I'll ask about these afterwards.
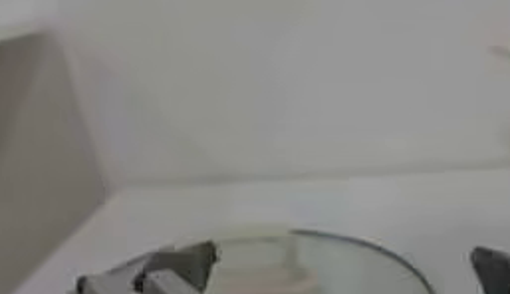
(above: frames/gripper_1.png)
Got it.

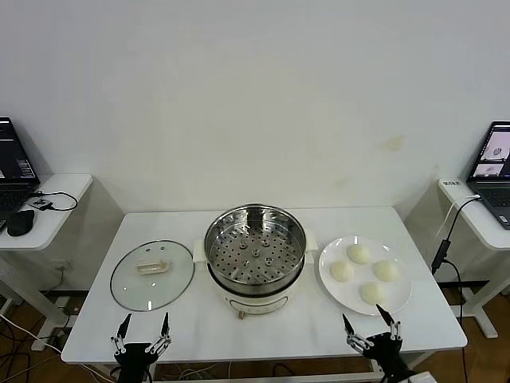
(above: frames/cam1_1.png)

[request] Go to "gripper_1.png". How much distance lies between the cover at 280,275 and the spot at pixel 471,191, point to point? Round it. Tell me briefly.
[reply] Best guess: 10 inches.
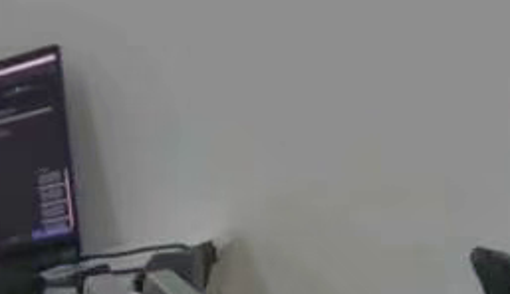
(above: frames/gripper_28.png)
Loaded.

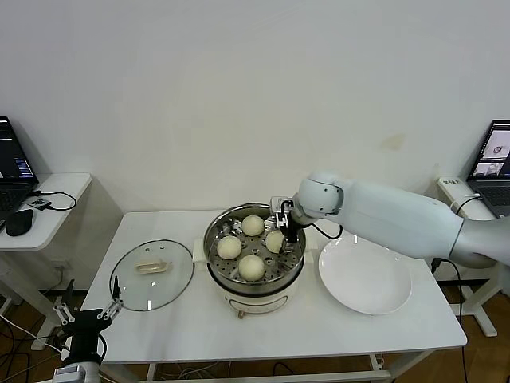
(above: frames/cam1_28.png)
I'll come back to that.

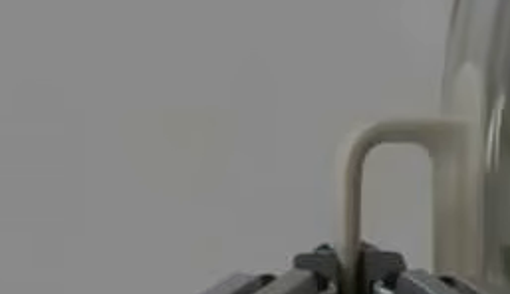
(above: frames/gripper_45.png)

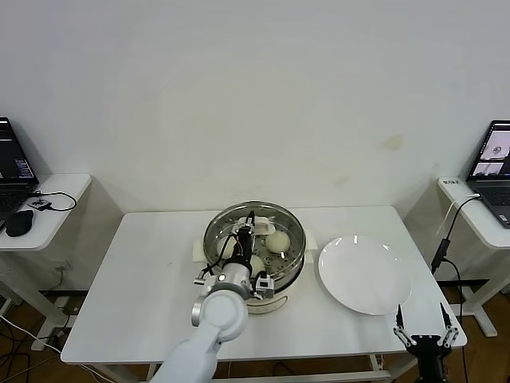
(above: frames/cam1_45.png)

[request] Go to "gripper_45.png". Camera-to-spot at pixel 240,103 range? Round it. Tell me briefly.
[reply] Somewhere near 22 inches.
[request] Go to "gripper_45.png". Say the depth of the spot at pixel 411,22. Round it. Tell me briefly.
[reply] Somewhere near 21 inches.
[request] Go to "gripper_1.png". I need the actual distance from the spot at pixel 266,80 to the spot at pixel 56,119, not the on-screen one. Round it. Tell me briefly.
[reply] It's about 10 inches.
